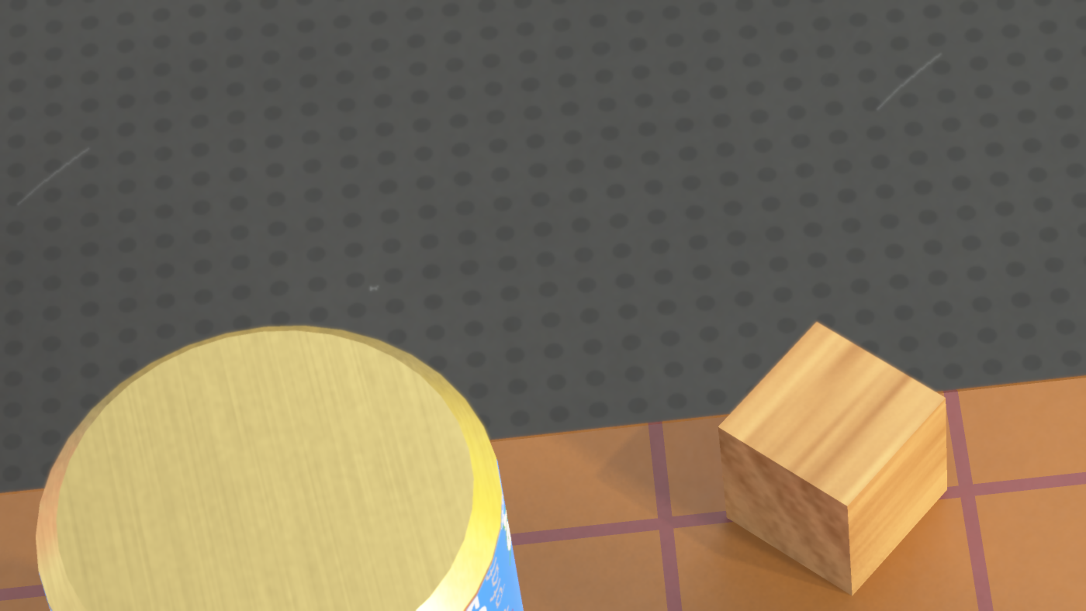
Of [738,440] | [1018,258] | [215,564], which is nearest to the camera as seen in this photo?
[215,564]

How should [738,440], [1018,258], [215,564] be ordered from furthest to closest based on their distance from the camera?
1. [1018,258]
2. [738,440]
3. [215,564]

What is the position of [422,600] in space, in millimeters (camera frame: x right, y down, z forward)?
(-18, 45, 617)

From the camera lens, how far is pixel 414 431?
63.6cm

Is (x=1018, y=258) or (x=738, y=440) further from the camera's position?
(x=1018, y=258)

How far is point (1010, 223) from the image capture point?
5.241 feet

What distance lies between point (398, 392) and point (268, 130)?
102.8 centimetres

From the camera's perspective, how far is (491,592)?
0.629 m

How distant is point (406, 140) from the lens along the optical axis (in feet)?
5.417

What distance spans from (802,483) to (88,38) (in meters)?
1.017

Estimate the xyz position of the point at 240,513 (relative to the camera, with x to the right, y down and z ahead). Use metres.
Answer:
(-0.047, 0.033, 0.629)

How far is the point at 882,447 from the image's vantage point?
2.376 feet

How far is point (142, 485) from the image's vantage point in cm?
63.4

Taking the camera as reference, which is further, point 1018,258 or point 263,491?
point 1018,258

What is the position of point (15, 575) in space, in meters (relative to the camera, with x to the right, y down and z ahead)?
(-0.100, 0.051, 0.760)

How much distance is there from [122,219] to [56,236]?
2.8cm

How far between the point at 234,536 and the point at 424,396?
0.126ft

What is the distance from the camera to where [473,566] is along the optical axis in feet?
2.042

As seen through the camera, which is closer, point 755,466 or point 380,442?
point 380,442

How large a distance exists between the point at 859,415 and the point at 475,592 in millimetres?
129

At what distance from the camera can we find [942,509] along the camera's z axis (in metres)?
0.750

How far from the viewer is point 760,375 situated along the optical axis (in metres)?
1.564

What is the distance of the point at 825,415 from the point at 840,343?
16 millimetres
